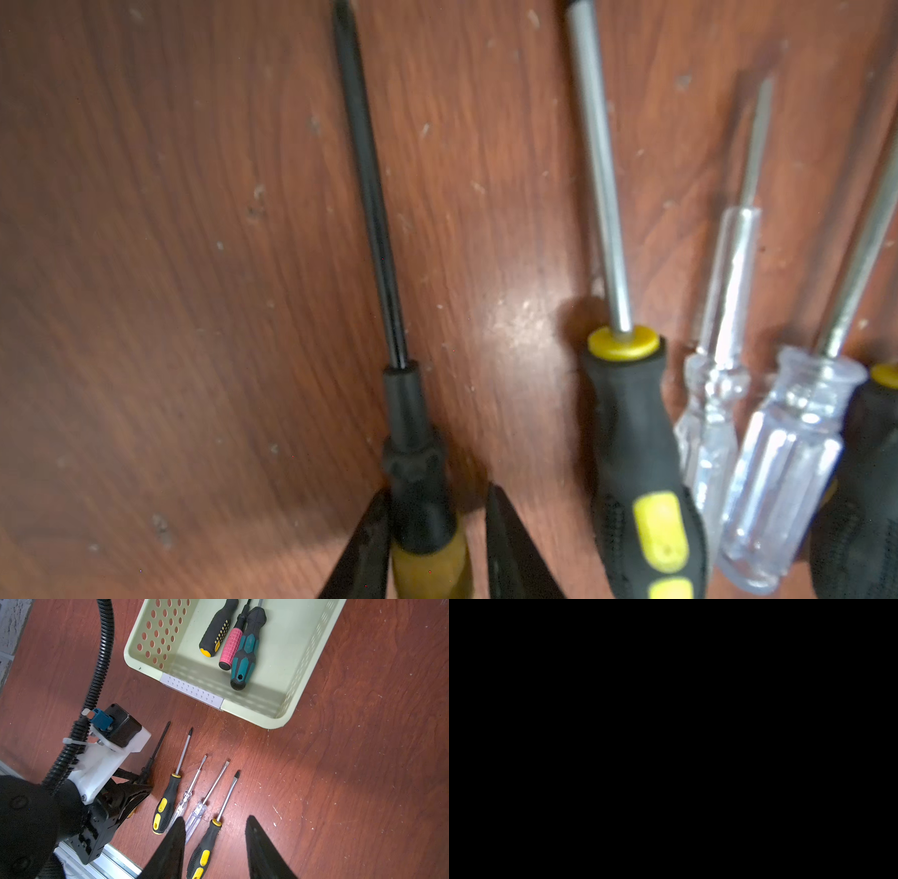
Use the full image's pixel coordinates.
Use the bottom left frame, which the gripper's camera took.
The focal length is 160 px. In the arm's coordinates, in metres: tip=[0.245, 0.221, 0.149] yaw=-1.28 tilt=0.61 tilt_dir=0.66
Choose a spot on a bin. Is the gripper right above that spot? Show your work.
Bin: at (158, 635)
Spot straight below the gripper: (239, 782)
Gap right in the image: about -0.111 m
Gap up in the image: about 0.201 m
Image right, in the arm's axes = (cos(yaw), sin(yaw)) = (cos(-1.28), sin(-1.28)) = (0.287, -0.958)
Image up, in the arm's axes = (-sin(yaw), cos(yaw)) = (0.958, 0.287)
Move = gap right * image right + gap up * image up = -0.111 * (0.287, -0.958) + 0.201 * (0.958, 0.287) = (0.161, 0.164) m
New position = tip + move = (0.245, 0.221) + (0.161, 0.164) = (0.406, 0.385) m
Distance to move = sqrt(0.161^2 + 0.164^2) = 0.230 m
Lined up (within 0.02 m)? 0.230 >= 0.02, so no
